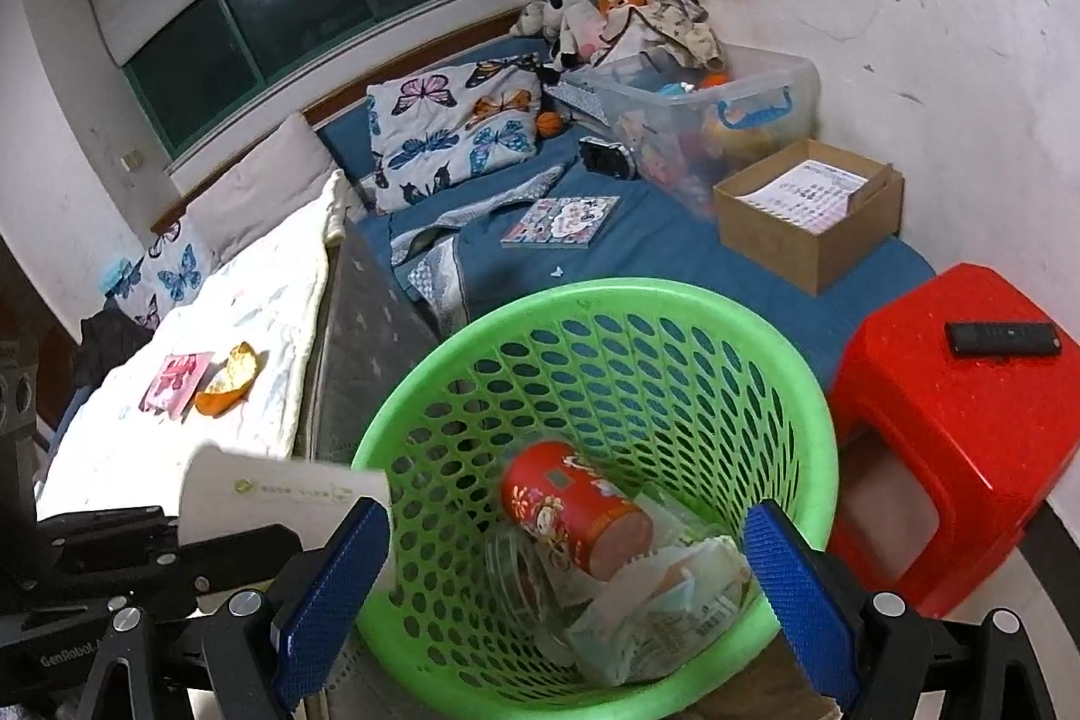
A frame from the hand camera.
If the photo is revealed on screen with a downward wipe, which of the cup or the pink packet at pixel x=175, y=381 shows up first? the pink packet
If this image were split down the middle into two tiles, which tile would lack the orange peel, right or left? right
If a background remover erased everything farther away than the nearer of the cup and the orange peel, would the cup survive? yes
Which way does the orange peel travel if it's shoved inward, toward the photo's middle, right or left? right
